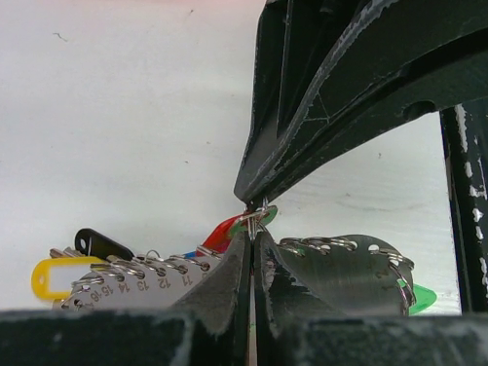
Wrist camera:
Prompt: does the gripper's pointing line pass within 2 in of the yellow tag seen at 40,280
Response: No.

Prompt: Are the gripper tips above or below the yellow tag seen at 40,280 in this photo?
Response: Above.

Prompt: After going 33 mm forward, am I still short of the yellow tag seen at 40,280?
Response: No.

